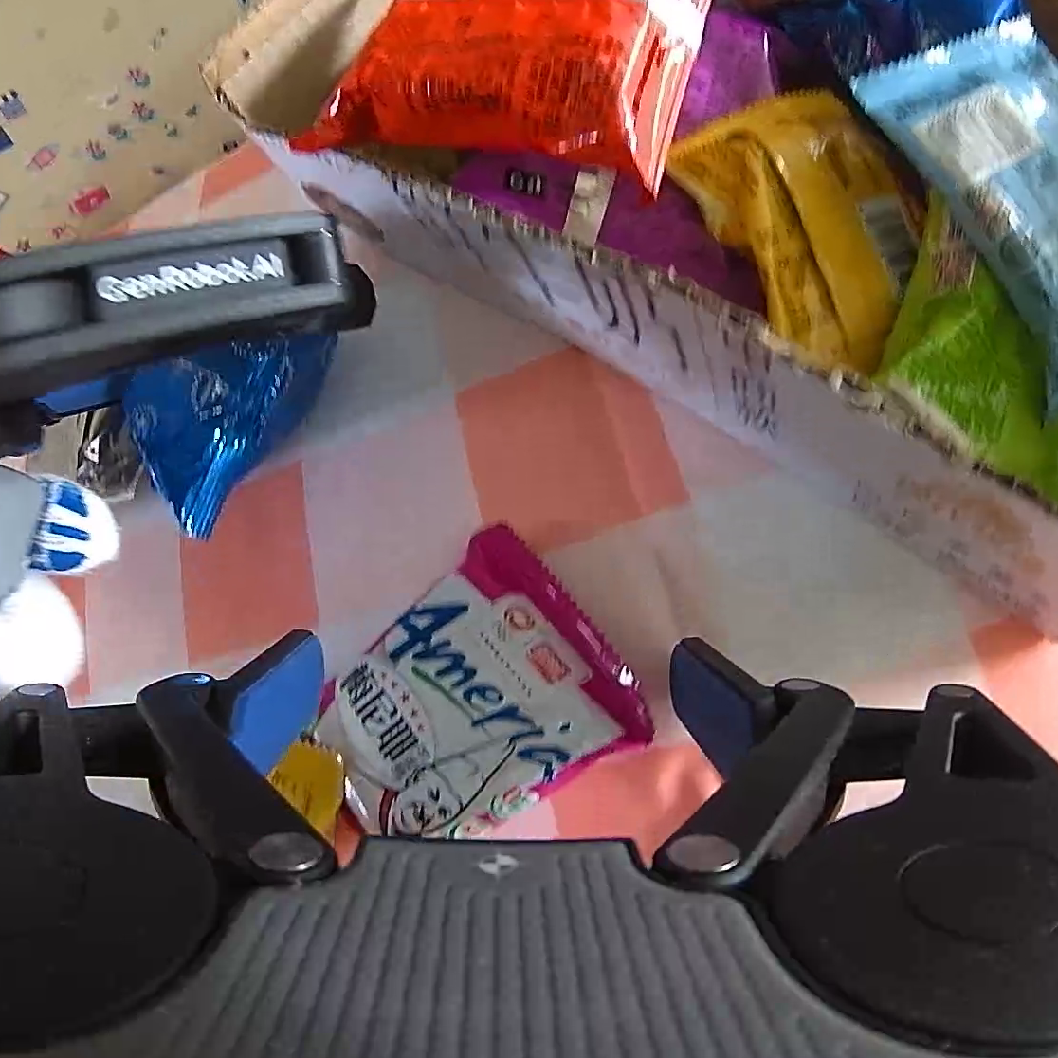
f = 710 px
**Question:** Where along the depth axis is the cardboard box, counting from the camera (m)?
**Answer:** 0.103 m.

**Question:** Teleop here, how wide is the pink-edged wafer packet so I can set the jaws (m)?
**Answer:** Around 0.068 m across.

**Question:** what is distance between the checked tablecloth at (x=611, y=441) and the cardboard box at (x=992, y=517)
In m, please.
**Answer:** I get 0.103 m.

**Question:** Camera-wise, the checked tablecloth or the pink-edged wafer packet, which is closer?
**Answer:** It looks like the pink-edged wafer packet is nearer.

